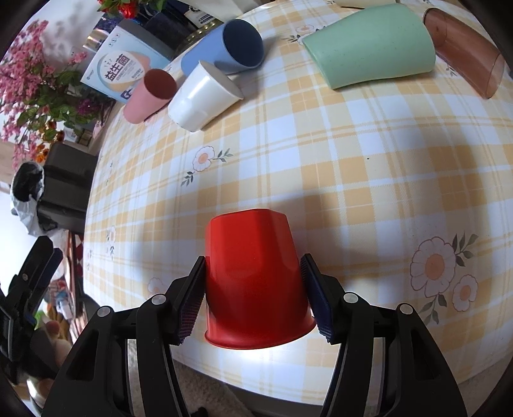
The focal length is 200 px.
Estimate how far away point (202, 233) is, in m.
0.180
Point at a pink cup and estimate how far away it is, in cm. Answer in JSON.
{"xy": [155, 90], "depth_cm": 24.7}
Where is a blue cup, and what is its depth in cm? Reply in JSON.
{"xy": [234, 46], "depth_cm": 17.3}
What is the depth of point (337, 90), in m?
0.141
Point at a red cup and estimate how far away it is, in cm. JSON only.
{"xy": [259, 307], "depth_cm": 8.0}
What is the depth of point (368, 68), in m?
0.101
